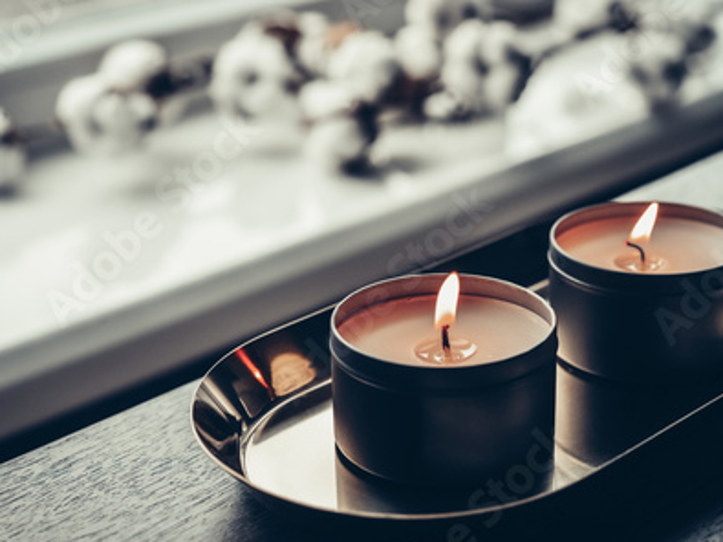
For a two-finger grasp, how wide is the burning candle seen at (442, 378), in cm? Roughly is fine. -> Roughly 8 centimetres.
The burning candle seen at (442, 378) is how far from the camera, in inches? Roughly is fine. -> Close to 18 inches.
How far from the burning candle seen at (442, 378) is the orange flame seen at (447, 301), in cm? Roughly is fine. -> That's roughly 5 centimetres.
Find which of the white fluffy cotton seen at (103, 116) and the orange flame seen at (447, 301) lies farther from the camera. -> I'd go with the white fluffy cotton.
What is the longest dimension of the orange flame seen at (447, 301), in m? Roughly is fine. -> It comes to about 0.02 metres.
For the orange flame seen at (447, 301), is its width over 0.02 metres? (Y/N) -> N.
